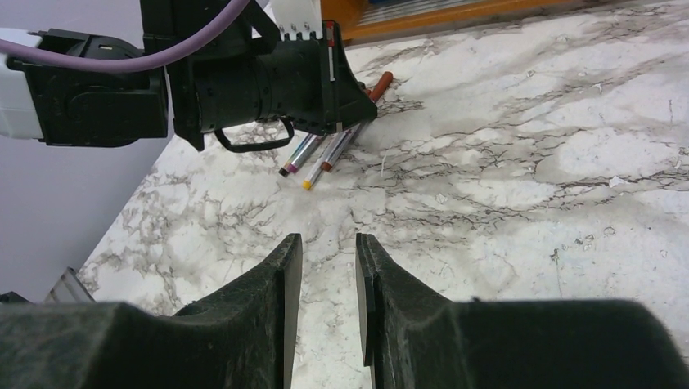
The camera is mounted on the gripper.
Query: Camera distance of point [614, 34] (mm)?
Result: 296 mm from the camera.
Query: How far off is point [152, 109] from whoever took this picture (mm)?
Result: Roughly 233 mm.
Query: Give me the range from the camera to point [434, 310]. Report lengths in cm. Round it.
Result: It's 7 cm away.
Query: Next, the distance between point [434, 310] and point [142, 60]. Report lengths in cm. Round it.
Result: Estimated: 23 cm.
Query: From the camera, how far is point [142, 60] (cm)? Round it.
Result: Roughly 22 cm.
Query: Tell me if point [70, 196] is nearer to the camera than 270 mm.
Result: no
